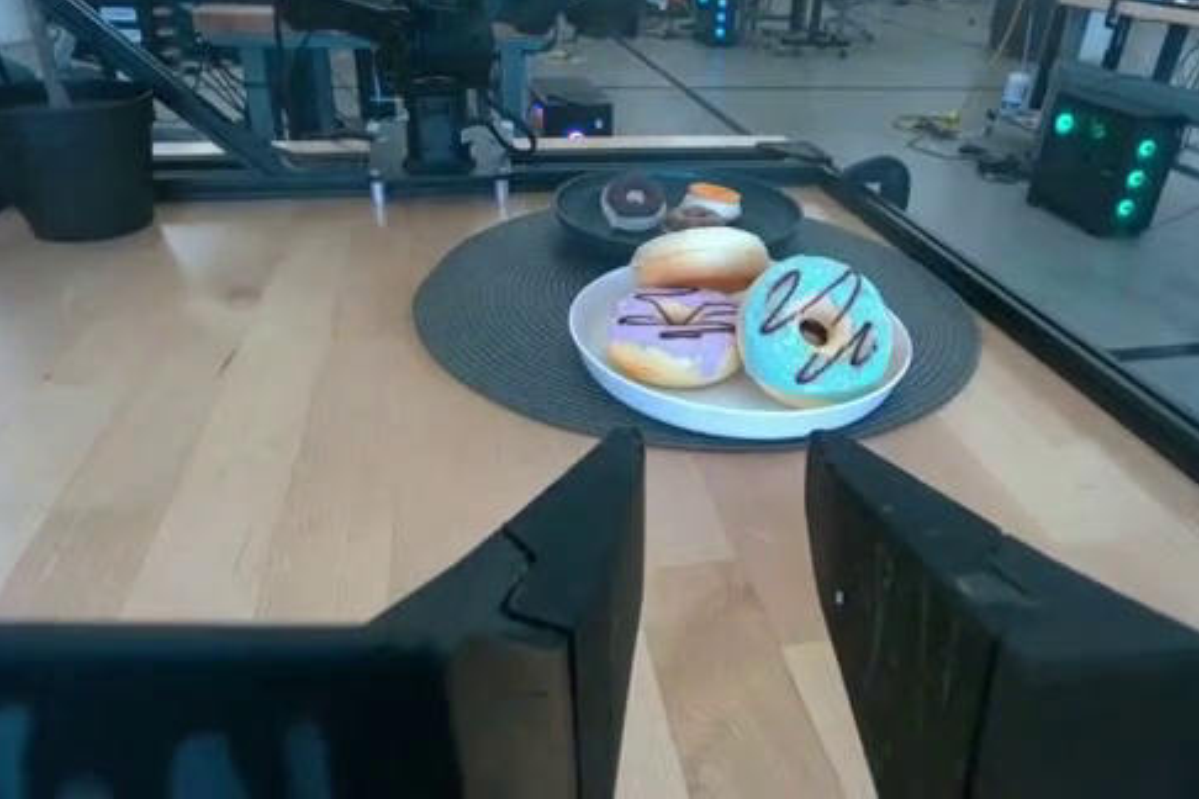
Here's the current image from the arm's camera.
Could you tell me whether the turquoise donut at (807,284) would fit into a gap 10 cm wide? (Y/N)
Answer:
Y
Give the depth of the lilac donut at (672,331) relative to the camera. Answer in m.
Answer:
about 0.43 m
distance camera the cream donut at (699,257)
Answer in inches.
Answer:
about 19 in
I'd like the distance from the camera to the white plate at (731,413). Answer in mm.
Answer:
about 385 mm
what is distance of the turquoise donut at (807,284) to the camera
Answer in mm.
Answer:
about 420 mm
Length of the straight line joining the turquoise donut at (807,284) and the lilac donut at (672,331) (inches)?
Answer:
about 3 in
